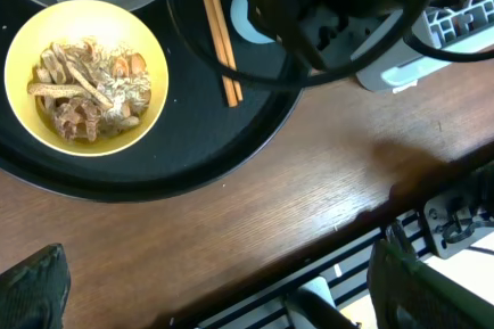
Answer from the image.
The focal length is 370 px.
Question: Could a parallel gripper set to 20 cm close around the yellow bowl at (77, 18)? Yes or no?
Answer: yes

